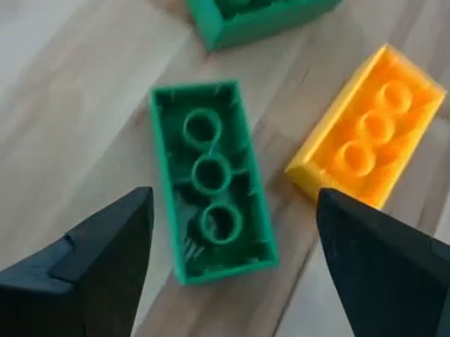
Input: Cropping away the half of the image with the orange block seen at (352, 158), which half would be kept, right or left?
(A) left (B) right
Output: A
Input: From the camera's view, which side of the orange block seen at (352, 158) faces away from the green block seen at (221, 232), right or left, so a sideways reach there won't hit the green block seen at (221, 232)?
(A) right (B) left
Output: A
